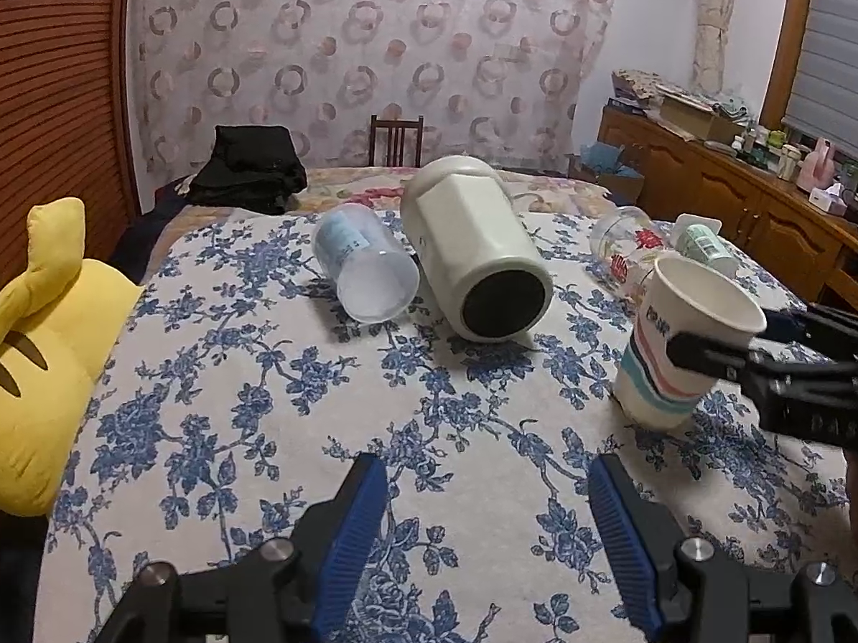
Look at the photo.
The real width of the frosted plastic cup located at (366,268) is roughly 2.0in.
The camera's distance to the chair comes out to 75.0in.
In terms of distance to the camera, between the pale green ceramic cup located at (474,254) and the floral bedspread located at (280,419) the larger belongs to the pale green ceramic cup.
When the paper cup located at (654,364) and the cluttered wooden dresser are compared by camera distance, the farther is the cluttered wooden dresser.
